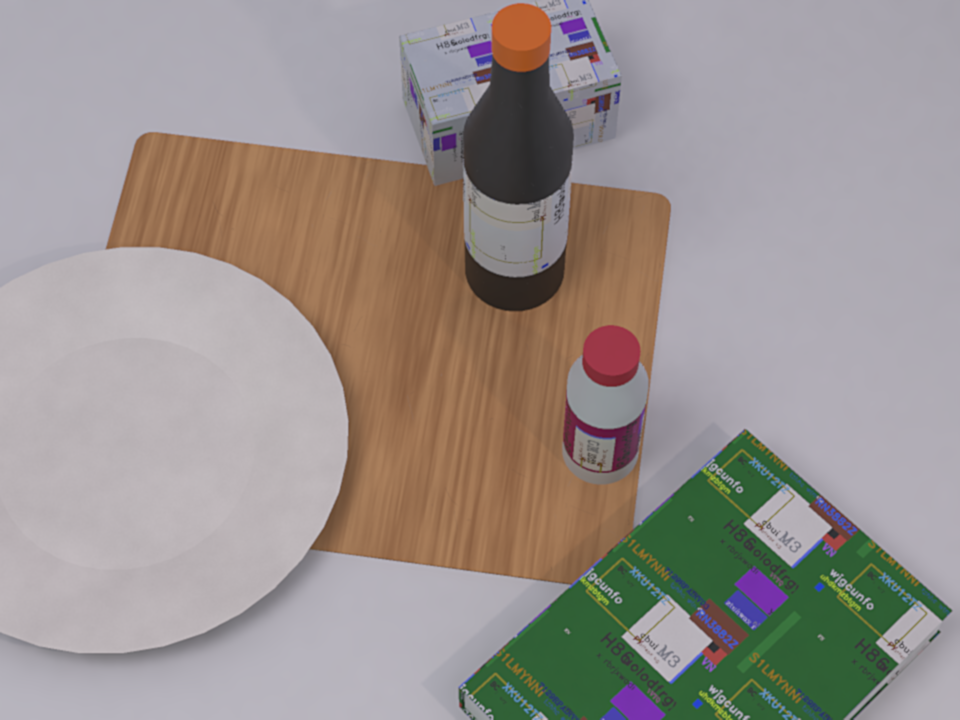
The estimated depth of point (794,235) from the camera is 1222 millimetres.
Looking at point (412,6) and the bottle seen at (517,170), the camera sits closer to the bottle seen at (517,170).
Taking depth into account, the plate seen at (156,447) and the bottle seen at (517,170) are 265 millimetres apart.
